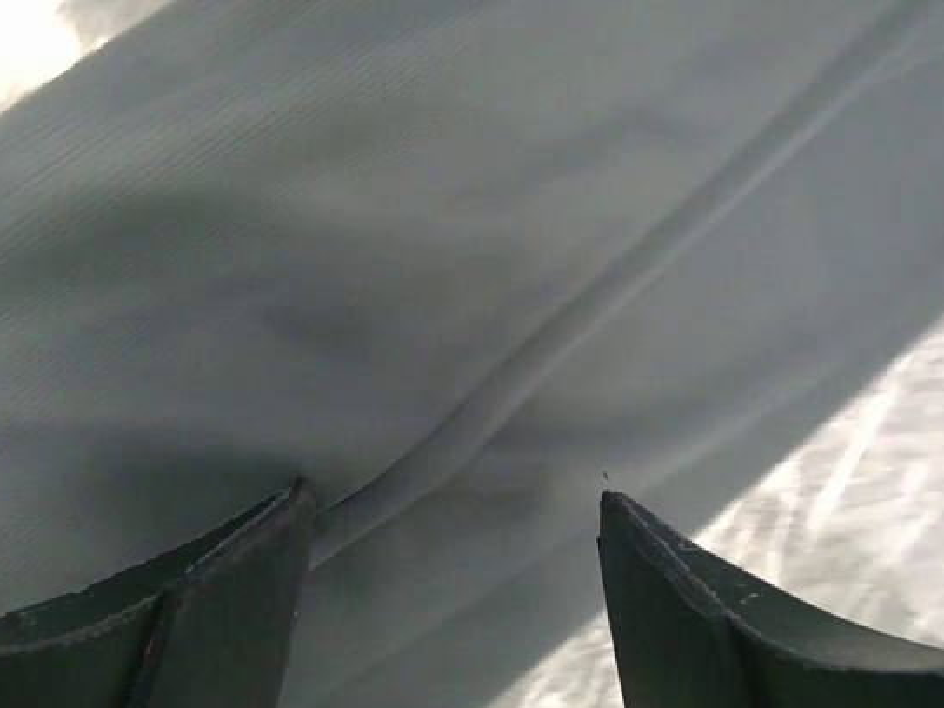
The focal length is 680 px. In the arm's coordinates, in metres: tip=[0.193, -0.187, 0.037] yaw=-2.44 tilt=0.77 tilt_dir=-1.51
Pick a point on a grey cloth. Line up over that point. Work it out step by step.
Grey cloth: pixel (461, 261)
Where the gripper would land: (403, 464)
Offset right in the image ≈ 0.015 m
Offset up in the image ≈ 0.050 m
Image right, in the arm's axes = (cos(yaw), sin(yaw)) = (cos(-2.44), sin(-2.44)) = (-0.764, -0.645)
Image up, in the arm's axes = (-sin(yaw), cos(yaw)) = (0.645, -0.764)
Move = offset right × image right + offset up × image up = 0.015 × (-0.764, -0.645) + 0.050 × (0.645, -0.764) = (0.021, -0.048) m
New position = tip + move = (0.193, -0.187) + (0.021, -0.048) = (0.214, -0.235) m
Distance to move = √(0.021² + (-0.048)²) = 0.052 m
Lined up already (within 0.02 m)? 0.052 ≥ 0.02, so no
